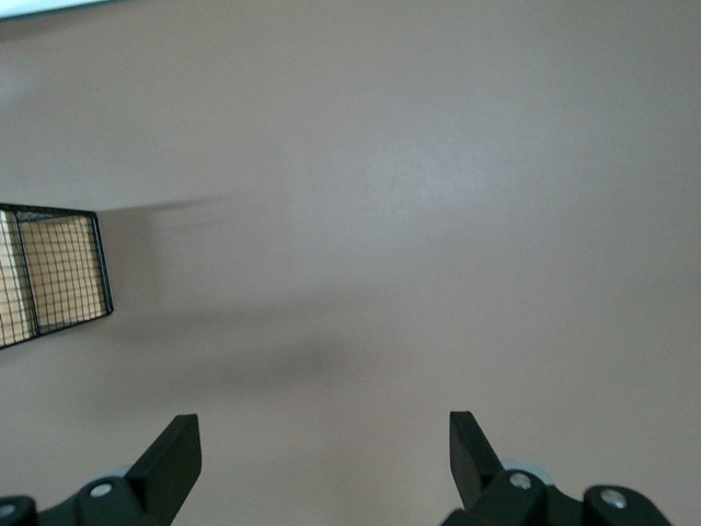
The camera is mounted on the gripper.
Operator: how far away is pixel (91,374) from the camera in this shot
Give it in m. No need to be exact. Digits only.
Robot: 0.66
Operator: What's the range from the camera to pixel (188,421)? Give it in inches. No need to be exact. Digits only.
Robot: 6
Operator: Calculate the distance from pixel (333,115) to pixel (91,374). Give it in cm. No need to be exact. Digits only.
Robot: 54
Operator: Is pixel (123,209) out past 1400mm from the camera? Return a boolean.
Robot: False
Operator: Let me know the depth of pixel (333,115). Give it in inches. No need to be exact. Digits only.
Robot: 24
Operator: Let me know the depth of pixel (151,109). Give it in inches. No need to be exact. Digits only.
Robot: 24
